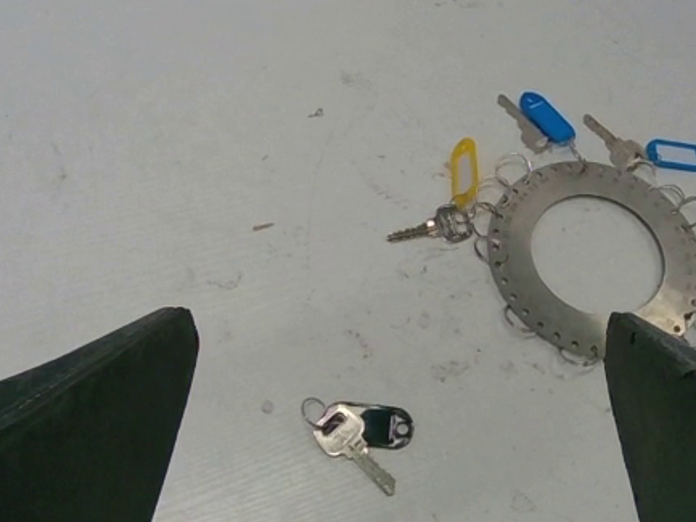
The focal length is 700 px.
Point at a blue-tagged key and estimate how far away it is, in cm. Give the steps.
Location: (542, 114)
Edges: (522, 94), (570, 142)
Size in pixels = sqrt((570 - 522)^2 + (142 - 94)^2) = 68 px
Real size: about 4.9 cm
Depth = focal length * real size / size in pixels = 700 * 4.9 / 68 = 50.4 cm
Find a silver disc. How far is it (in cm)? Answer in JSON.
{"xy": [560, 180], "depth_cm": 46.3}
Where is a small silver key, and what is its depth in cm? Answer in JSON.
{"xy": [338, 432], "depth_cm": 36.5}
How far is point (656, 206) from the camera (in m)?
0.463
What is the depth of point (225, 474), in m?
0.352
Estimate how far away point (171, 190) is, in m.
0.426
